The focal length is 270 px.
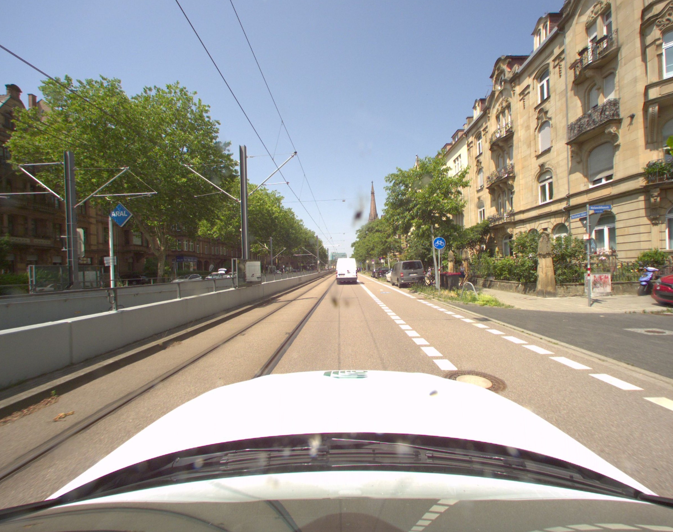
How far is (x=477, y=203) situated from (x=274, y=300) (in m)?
24.7

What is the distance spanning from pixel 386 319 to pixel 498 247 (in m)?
21.6

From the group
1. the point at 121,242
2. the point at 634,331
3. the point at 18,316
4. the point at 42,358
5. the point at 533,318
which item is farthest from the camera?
the point at 121,242

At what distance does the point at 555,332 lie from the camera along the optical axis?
19.9 ft

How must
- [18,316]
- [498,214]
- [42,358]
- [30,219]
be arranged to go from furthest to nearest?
[30,219], [498,214], [18,316], [42,358]

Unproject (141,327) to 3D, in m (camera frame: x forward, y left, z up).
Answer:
(5.79, 4.10, -1.29)

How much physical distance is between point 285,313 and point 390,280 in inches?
725

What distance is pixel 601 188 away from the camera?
14.6 meters

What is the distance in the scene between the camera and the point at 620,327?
6.36m

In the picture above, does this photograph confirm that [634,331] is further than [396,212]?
No

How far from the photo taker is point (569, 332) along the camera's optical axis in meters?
6.06

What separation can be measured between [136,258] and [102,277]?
3373 cm

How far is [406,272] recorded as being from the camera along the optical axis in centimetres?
1940

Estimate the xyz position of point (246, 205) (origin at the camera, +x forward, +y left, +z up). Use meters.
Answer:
(12.41, 4.09, 2.71)

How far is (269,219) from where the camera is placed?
165 ft

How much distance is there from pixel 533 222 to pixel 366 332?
66.5 ft

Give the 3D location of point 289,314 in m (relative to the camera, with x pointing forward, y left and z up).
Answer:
(9.44, 1.63, -1.68)

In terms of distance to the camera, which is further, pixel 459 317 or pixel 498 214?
pixel 498 214

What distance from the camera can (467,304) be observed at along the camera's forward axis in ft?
35.5

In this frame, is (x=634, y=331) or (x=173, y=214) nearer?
(x=634, y=331)

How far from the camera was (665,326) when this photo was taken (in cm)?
645

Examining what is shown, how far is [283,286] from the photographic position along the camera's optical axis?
19.0 meters

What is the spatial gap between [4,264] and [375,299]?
29.4 m
